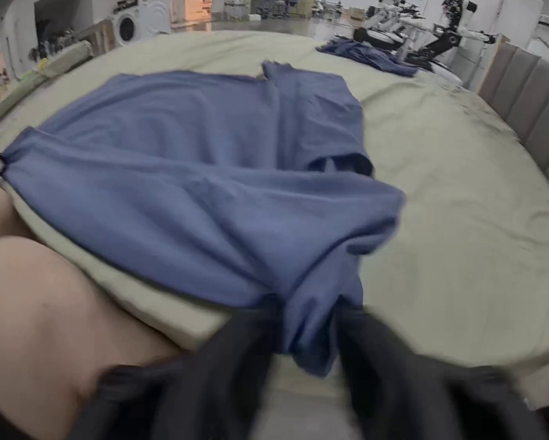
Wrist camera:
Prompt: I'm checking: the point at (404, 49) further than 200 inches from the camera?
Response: nope

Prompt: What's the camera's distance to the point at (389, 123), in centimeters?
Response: Close to 31.1 centimeters.

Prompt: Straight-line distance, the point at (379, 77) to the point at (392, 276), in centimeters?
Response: Estimated: 56.3 centimeters.

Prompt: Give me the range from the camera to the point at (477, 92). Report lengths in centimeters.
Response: It's about 66.2 centimeters away.

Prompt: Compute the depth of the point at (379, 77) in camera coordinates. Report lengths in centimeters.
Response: It's 47.3 centimeters away.

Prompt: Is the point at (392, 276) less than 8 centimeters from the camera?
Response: nope

